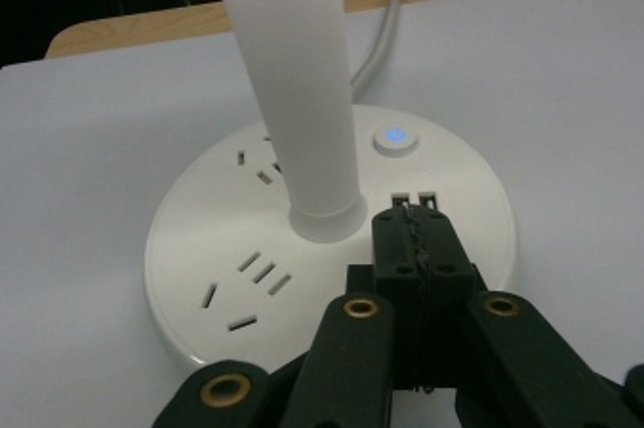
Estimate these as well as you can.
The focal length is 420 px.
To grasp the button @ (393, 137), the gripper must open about 16 millimetres.
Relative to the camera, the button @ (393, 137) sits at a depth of 148 millimetres.
